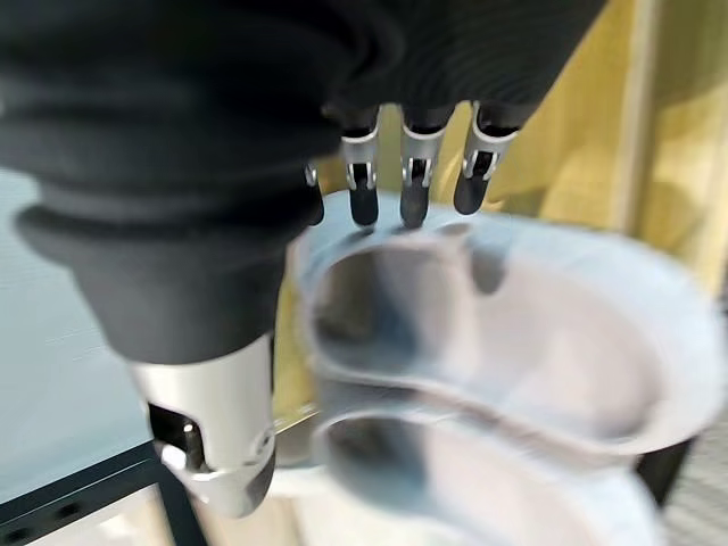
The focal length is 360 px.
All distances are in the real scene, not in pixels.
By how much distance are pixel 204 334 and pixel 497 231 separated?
3.63 inches

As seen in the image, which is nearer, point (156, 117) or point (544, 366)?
point (156, 117)

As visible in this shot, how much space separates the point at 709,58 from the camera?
0.378ft

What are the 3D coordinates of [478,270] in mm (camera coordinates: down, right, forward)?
(-7, 42, 113)

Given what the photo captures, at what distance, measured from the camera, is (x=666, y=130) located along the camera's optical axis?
9.3 cm

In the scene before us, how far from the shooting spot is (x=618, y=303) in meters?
0.100

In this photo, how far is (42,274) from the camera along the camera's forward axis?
0.539 feet

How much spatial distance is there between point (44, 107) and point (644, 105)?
125 millimetres

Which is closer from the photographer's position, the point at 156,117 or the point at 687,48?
the point at 156,117

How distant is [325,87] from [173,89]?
0.018 m

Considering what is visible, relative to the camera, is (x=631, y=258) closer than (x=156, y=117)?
No

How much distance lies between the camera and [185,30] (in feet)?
0.106

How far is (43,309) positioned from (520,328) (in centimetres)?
20.6

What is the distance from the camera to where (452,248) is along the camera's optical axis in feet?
0.367

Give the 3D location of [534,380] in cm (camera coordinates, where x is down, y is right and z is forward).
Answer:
(2.9, 6.1, 11.6)

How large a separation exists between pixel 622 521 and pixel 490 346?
6.2 centimetres

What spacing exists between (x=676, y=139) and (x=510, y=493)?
4.14 inches

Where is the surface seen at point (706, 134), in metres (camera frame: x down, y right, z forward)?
(-0.055, 0.127, 0.123)

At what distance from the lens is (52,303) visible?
0.557ft

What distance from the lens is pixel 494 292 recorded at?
0.115 meters

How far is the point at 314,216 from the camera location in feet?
0.172
